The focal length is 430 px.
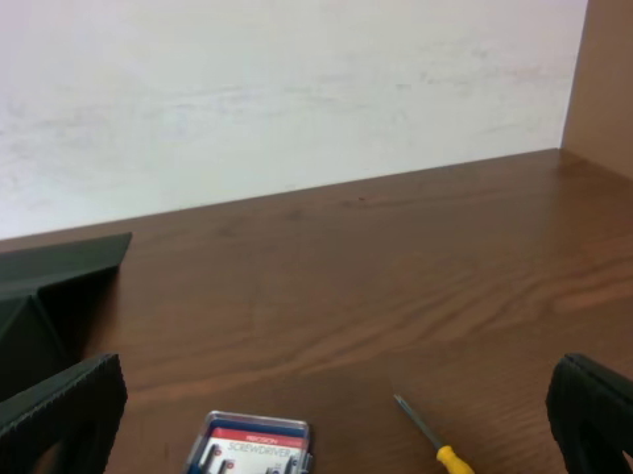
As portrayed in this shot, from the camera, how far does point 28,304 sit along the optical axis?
0.298 metres

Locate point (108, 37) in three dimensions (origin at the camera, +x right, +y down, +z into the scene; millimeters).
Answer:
(-234, -225, 481)

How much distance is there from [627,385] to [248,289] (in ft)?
1.229

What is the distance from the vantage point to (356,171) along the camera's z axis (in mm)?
638

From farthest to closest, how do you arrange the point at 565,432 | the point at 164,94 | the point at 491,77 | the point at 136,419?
the point at 491,77, the point at 164,94, the point at 136,419, the point at 565,432

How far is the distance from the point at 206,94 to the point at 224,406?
382 millimetres

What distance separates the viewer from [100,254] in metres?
0.505

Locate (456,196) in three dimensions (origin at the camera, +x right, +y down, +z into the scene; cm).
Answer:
(18.9, -5.4, 57.3)

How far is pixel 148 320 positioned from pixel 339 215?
26.5cm

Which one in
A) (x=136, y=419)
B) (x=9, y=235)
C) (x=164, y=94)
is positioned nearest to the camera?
(x=136, y=419)

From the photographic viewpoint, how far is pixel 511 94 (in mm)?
640

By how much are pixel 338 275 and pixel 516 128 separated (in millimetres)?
430

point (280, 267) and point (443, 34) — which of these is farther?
point (443, 34)

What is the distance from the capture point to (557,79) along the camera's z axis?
2.119ft

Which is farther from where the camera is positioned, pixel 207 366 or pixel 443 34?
pixel 443 34

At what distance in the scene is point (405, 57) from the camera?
0.578 meters

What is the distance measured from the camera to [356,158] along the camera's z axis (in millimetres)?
628

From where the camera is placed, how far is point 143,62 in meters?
0.500

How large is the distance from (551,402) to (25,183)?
61.4 cm

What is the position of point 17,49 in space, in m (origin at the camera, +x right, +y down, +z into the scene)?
(-0.328, -0.206, 0.469)

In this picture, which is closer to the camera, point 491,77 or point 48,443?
point 48,443

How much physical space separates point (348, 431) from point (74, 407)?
0.238m

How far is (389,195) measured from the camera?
0.591m
